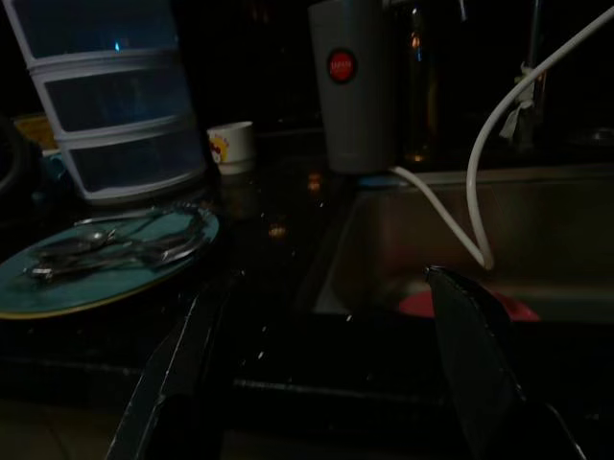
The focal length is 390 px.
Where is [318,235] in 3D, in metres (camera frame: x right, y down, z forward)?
(0.013, 0.012, 0.407)

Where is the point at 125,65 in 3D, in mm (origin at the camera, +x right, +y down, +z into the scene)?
(-269, -234, 572)

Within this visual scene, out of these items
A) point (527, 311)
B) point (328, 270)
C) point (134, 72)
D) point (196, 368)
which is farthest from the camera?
point (134, 72)

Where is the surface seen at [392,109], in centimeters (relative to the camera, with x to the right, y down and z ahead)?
(12.8, -17.0, 57.6)

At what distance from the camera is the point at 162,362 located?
7.2 centimetres

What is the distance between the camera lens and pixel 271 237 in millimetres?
413

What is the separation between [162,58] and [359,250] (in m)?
0.43

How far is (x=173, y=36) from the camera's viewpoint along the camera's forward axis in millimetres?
675

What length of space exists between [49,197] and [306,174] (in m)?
0.42

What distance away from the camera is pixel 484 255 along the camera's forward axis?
453 mm

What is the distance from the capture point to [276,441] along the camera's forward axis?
214 mm

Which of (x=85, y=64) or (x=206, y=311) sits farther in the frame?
(x=85, y=64)

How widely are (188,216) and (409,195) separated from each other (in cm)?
33.3

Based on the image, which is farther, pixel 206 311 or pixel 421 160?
pixel 421 160

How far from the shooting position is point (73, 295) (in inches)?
12.82

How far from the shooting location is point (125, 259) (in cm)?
38.1

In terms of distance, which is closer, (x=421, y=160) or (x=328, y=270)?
(x=328, y=270)

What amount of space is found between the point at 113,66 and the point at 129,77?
6.3 centimetres

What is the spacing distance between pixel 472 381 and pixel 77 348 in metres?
0.27

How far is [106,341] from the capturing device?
269 mm

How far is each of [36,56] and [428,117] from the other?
0.59 m

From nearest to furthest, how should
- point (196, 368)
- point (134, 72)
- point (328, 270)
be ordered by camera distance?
point (196, 368)
point (328, 270)
point (134, 72)

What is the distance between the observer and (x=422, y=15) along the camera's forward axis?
1.777ft
